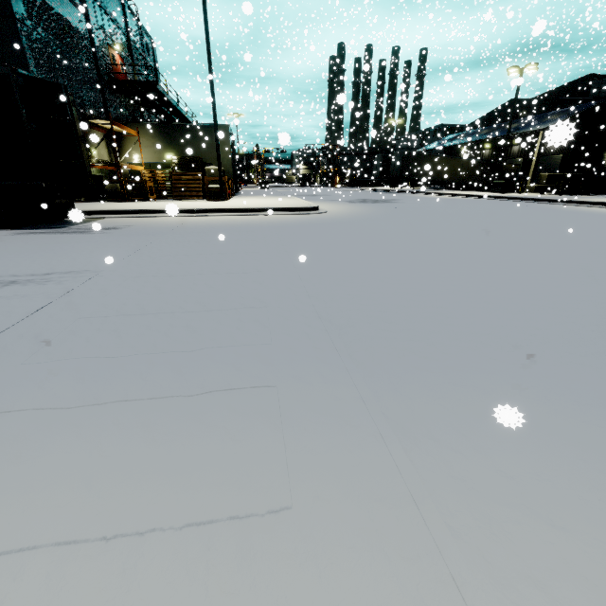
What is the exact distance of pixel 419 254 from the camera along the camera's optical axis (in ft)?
18.6

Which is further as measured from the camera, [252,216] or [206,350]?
[252,216]

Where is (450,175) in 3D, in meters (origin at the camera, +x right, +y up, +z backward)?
(17.34, 15.00, -35.69)

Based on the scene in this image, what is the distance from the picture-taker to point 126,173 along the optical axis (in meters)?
22.4

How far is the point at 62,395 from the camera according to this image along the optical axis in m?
1.94

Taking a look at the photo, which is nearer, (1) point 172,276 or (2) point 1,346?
(2) point 1,346

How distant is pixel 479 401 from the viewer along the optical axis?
188cm

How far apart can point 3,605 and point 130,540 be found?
14.2 inches

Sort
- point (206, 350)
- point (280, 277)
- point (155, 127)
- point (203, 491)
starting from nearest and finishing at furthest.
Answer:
1. point (203, 491)
2. point (206, 350)
3. point (280, 277)
4. point (155, 127)

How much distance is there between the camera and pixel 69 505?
1273 millimetres

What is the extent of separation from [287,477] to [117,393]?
1277 mm

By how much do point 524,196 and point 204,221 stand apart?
23.3m

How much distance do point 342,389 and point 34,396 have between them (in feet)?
6.42

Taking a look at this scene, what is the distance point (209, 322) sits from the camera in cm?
294

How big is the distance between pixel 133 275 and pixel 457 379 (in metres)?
4.36

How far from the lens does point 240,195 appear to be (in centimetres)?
2420

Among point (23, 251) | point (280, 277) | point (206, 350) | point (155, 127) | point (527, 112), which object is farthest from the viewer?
point (527, 112)

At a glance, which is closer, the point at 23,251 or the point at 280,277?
the point at 280,277

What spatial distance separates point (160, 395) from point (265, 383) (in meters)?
0.67

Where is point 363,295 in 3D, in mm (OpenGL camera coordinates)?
(722, 85, -3641)

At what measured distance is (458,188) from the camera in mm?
42219

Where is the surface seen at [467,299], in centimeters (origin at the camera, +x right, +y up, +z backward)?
(189, 4, -349)

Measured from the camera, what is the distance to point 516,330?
2.75 metres
